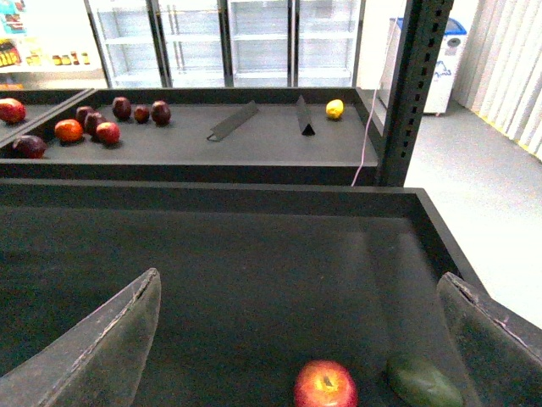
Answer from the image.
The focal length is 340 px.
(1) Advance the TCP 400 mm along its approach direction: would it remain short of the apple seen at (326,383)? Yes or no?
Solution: no
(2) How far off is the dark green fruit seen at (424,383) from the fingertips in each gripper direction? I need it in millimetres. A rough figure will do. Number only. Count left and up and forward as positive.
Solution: (-188, -341, +183)
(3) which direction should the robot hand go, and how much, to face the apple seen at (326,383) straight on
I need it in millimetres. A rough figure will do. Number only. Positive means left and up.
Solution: (-60, -326)
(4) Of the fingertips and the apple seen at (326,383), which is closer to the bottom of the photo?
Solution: the apple seen at (326,383)
